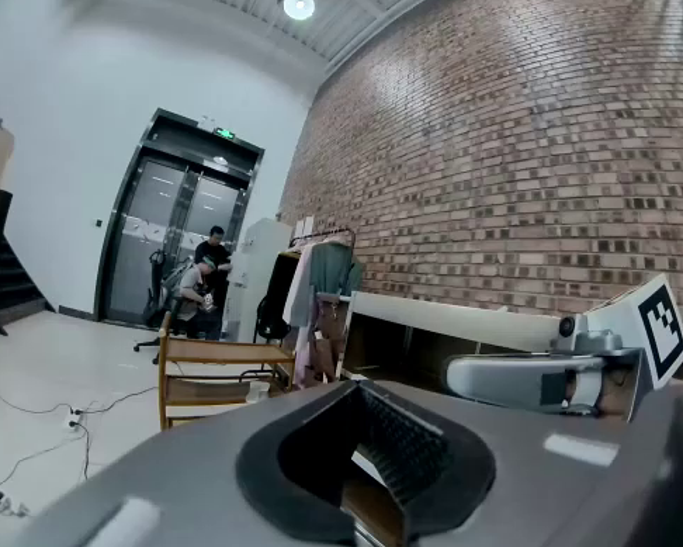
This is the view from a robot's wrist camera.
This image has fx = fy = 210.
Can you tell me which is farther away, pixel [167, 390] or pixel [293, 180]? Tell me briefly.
pixel [293, 180]
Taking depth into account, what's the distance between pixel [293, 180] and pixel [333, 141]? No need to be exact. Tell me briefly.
Just about 4 ft.
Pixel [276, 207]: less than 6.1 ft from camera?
No
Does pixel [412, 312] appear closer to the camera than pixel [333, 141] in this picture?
Yes
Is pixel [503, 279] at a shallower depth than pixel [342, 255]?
Yes
